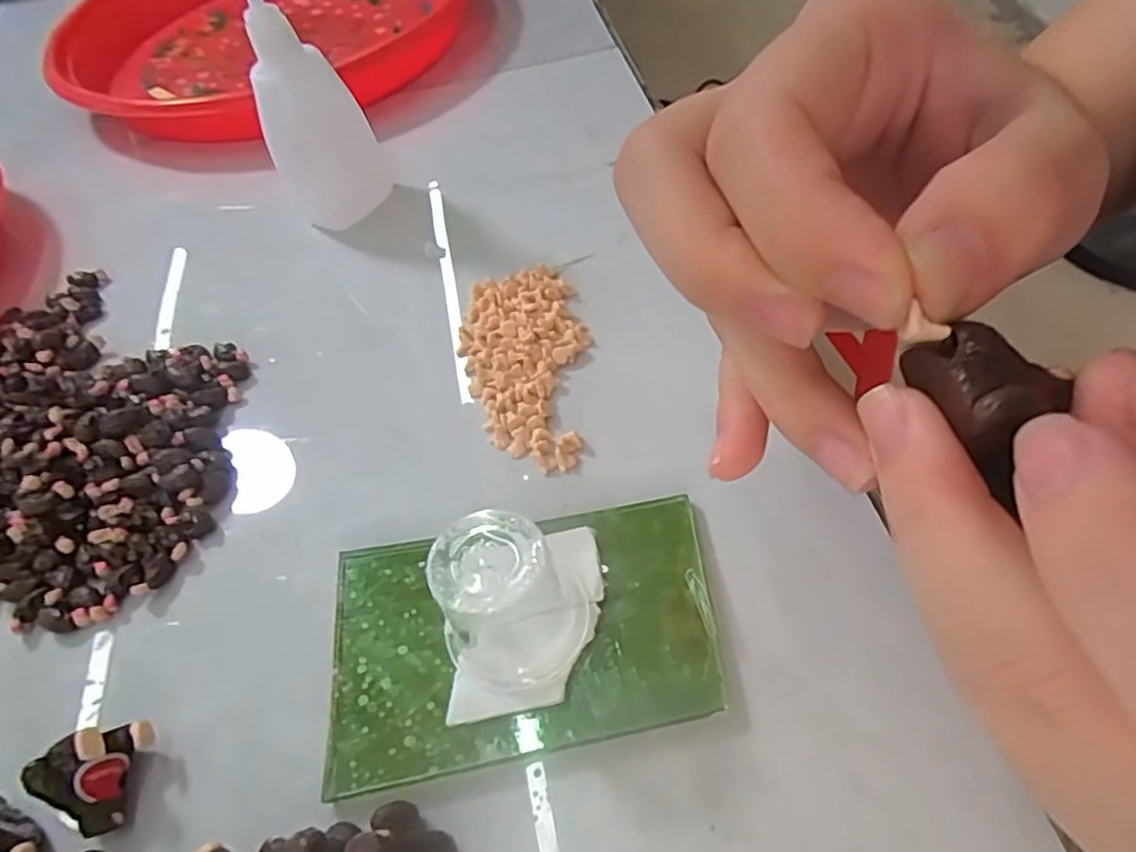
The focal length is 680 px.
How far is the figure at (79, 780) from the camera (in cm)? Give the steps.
Opposite edges: (21, 785), (153, 730)
Real span ≈ 3.5 cm
Apparent span = √((153 − 21)² + (785 − 730)²) = 143 px
Depth = focal length × real span ÷ apparent span = 680 × 3.5 ÷ 143 = 16.6 cm
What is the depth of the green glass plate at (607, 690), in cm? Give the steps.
Opposite edges: (331, 678), (714, 610)
Real span ≈ 10.7 cm
Apparent span = √((714 − 331)² + (678 − 610)²) = 389 px
Depth = focal length × real span ÷ apparent span = 680 × 10.7 ÷ 389 = 18.7 cm
